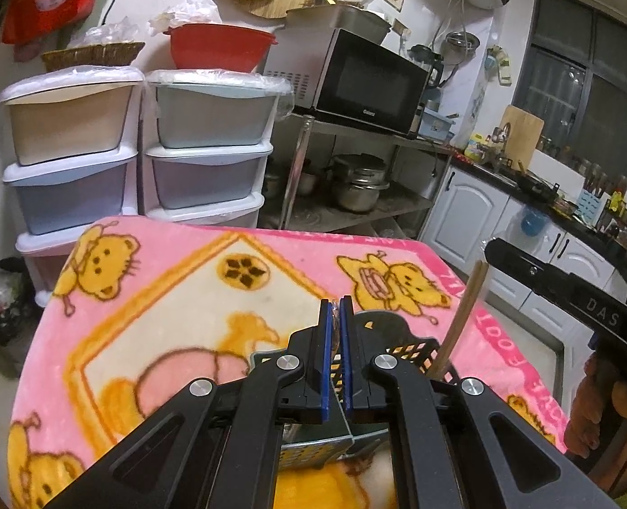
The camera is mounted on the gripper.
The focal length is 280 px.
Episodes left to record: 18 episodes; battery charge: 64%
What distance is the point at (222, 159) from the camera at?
59.6 cm
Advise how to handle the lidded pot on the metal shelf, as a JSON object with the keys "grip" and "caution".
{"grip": "hold it by its handles and keep it level", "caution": "the lid may slide off if it is tilted"}
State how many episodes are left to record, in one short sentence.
There are 18 episodes left to record.
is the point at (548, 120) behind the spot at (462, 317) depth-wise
yes
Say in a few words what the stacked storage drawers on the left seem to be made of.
Moulded plastic
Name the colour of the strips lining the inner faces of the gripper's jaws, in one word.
Blue
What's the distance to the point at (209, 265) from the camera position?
44.3 cm
